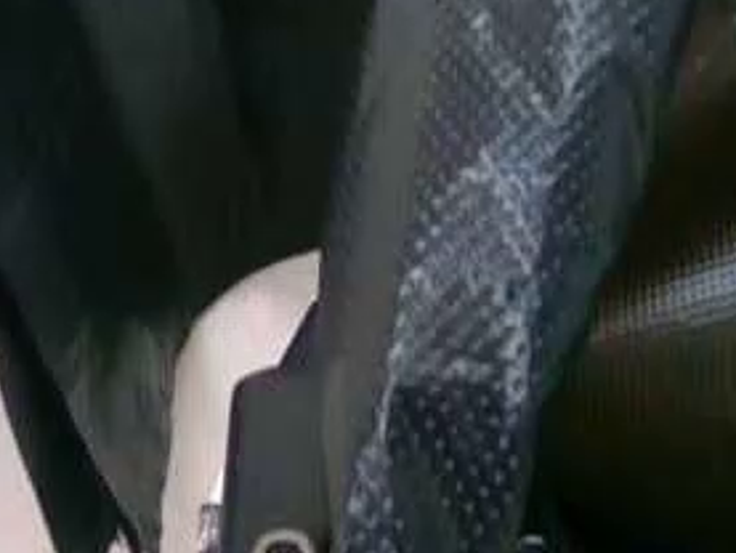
**Which is the more faraway one, the spot at pixel (30,509) or the spot at pixel (123,296)? Return JSON.**
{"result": "spot at pixel (30,509)"}

**Estimate the distance from the camera to the spot at pixel (104,477). (in centimeters) A rough figure will do. Return JSON.**
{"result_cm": 31}

**I want to know how far the spot at pixel (110,160) is from the camera. (in centimeters) A rough figure will do. Return JSON.**
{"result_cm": 34}

**Can you tell me which is farther away, the spot at pixel (73,187) or the spot at pixel (200,437)? Return JSON.**
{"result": "spot at pixel (200,437)"}

**So how far away from us is the spot at pixel (120,227) in this picture in centimeters? A rough figure will do. Return JSON.**
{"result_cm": 35}

**Roughly how far is the spot at pixel (30,509) from the spot at pixel (123,296) in the actual scene in centimeters? A rough figure will do. Return JSON.**
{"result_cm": 12}

**How much is the distance from the spot at pixel (104,477) to the spot at pixel (73,187) in centimeters? A rough figure will do. Return JSON.**
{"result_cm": 8}

